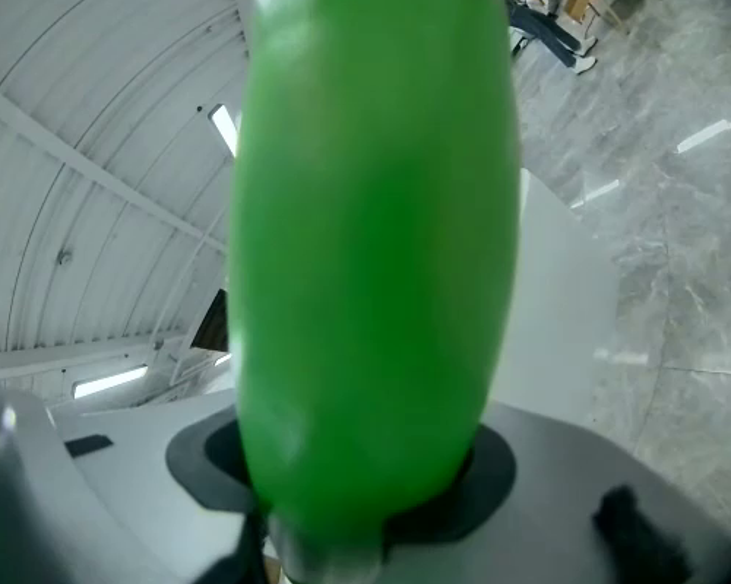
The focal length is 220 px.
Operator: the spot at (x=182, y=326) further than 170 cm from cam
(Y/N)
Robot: Y
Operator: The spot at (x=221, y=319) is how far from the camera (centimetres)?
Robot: 398.9 cm
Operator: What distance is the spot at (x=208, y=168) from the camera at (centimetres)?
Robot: 203.7 cm
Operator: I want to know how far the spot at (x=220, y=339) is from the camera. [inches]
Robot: 159.3 in
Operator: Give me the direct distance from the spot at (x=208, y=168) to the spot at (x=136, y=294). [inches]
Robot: 71.5 in
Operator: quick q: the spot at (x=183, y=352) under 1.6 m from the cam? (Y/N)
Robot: N
